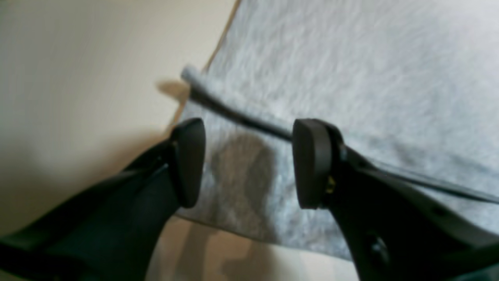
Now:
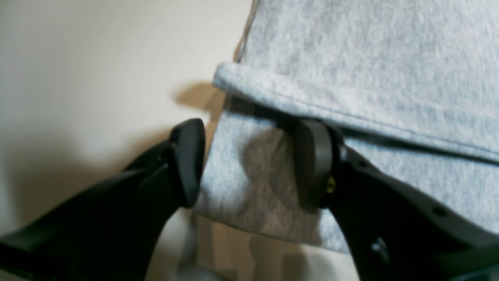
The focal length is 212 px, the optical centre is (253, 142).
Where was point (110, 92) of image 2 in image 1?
out of view
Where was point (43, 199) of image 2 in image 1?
out of view
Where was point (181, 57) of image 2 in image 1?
hidden
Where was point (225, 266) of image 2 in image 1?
out of view
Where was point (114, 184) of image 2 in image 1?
on the gripper
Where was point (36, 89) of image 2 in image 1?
out of view
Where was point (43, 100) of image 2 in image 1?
out of view
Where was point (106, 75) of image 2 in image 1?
out of view
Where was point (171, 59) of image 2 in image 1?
hidden
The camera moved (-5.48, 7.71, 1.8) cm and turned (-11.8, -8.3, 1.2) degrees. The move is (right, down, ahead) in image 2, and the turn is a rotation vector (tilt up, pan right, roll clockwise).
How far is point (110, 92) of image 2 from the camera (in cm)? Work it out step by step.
Match in image 1: out of view, so can't triangulate
Depth by eye ≈ 14.5 cm
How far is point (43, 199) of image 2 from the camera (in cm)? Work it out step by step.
Match in image 1: out of view, so can't triangulate
Depth by eye ≈ 14.1 cm
